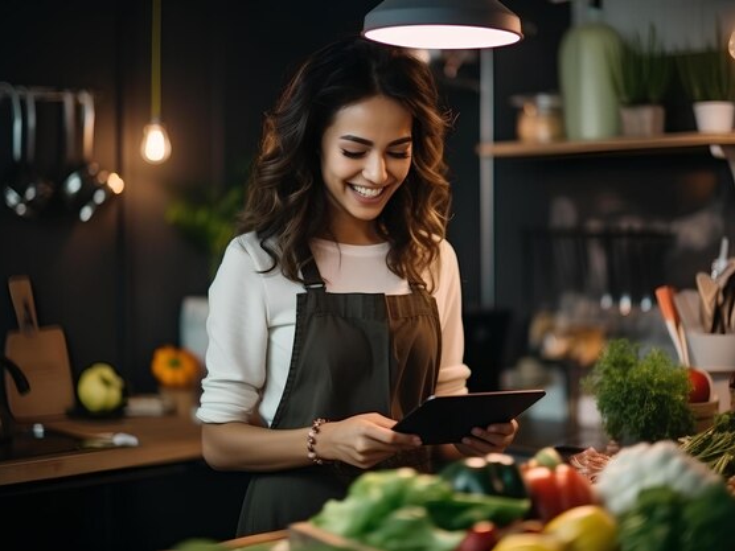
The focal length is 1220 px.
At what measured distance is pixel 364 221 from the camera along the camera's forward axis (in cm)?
285

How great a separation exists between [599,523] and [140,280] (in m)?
3.38

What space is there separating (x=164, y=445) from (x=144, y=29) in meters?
1.75

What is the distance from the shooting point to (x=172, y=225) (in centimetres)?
486

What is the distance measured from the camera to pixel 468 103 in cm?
561

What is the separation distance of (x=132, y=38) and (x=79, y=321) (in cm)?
111

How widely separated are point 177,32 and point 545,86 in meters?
1.48

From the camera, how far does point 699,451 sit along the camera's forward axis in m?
2.66

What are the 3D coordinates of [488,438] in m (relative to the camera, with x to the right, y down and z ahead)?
(0.25, 0.34, 2.55)

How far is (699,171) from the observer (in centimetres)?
404

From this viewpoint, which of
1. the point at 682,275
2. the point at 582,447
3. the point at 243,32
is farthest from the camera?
the point at 243,32

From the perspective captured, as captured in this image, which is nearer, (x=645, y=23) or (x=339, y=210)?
(x=339, y=210)

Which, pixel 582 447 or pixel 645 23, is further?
pixel 645 23

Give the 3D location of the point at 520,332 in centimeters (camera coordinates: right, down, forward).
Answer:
(57, 21, 457)

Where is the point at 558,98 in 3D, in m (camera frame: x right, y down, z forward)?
(0.66, -0.61, 4.19)

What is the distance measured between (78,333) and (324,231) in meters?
2.02

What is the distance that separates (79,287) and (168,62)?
978 mm

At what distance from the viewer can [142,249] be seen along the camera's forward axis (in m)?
4.77

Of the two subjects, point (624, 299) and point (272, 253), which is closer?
point (272, 253)

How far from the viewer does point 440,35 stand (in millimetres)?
2490

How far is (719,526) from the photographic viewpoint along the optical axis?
1.63m

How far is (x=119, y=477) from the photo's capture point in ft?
12.4

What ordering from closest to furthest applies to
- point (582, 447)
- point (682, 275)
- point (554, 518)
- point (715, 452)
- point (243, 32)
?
point (554, 518), point (715, 452), point (582, 447), point (682, 275), point (243, 32)
